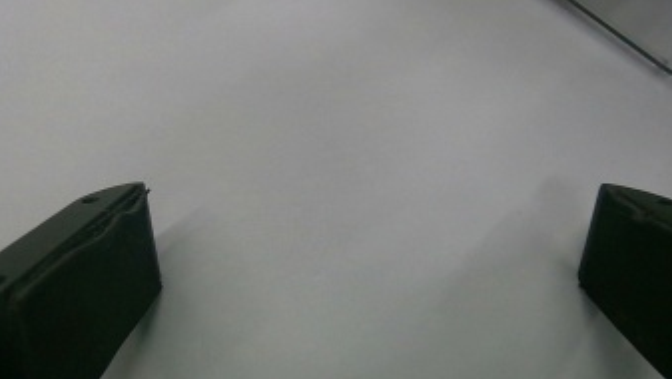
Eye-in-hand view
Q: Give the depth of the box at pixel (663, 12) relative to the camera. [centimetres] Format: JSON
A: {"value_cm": 12.9}
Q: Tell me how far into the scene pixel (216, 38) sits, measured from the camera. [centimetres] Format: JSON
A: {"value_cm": 12.4}
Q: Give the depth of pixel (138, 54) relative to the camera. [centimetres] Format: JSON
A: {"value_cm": 12.1}
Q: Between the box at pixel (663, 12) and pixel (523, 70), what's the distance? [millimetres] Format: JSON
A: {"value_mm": 51}
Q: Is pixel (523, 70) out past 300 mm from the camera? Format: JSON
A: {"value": false}
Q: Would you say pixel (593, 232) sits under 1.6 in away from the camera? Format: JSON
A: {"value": false}
